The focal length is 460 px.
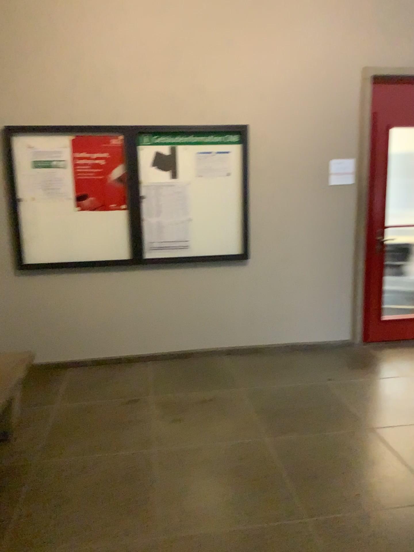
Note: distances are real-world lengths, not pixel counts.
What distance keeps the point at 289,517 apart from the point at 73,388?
1988 millimetres

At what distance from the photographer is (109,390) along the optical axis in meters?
3.43

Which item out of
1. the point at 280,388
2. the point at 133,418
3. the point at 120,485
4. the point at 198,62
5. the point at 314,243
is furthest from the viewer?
the point at 314,243

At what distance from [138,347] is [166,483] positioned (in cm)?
178

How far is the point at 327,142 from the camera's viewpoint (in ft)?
12.9

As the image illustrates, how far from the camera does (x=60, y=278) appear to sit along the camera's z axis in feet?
12.6

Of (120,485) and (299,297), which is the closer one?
(120,485)

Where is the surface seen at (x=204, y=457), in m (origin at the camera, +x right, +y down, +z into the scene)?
(-0.01, 1.05, 2.56)

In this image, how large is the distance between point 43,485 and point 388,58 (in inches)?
159

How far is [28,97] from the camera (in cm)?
356

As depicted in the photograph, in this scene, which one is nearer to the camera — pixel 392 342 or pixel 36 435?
pixel 36 435

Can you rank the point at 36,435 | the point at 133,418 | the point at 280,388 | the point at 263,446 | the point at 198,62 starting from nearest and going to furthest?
the point at 263,446 < the point at 36,435 < the point at 133,418 < the point at 280,388 < the point at 198,62

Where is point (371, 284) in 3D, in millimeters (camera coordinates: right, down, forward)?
(1518, 135, 4207)

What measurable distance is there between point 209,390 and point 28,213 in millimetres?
2022

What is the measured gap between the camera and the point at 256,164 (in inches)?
153

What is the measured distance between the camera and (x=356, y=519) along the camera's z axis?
2055 millimetres

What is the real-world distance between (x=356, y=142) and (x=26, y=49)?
2772 mm

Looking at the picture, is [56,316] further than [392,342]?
No

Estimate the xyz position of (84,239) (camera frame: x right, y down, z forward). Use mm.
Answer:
(-1017, -255, 3807)

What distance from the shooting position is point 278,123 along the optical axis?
12.6ft

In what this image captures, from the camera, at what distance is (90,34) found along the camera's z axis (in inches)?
139

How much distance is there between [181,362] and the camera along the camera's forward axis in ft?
13.0

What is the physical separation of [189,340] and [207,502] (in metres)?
1.96
